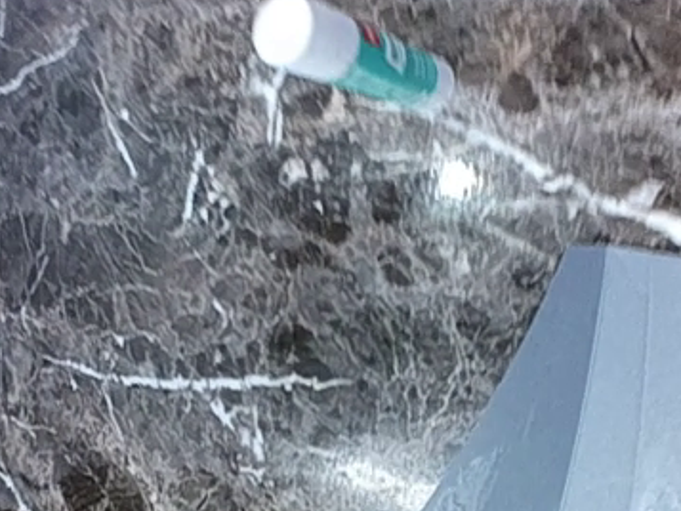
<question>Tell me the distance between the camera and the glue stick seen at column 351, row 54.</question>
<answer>Around 7.7 inches.</answer>
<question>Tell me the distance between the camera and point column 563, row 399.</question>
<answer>Around 8.8 inches.</answer>
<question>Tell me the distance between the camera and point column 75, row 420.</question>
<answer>Around 16.6 inches.</answer>
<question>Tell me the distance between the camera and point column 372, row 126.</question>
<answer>Around 10.7 inches.</answer>
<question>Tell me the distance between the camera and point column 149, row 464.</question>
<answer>Around 14.5 inches.</answer>
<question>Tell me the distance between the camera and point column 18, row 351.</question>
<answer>Around 18.7 inches.</answer>
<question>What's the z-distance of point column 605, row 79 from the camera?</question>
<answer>Approximately 8.4 inches.</answer>
